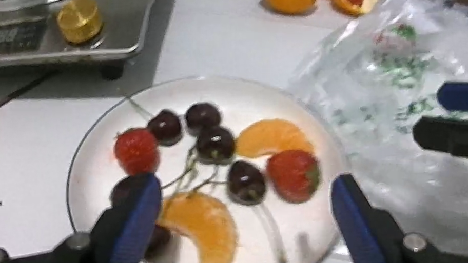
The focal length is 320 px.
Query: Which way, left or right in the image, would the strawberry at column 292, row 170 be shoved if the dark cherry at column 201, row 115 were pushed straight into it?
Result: Right.
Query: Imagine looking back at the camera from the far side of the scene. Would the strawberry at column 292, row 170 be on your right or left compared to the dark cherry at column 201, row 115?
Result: Left.
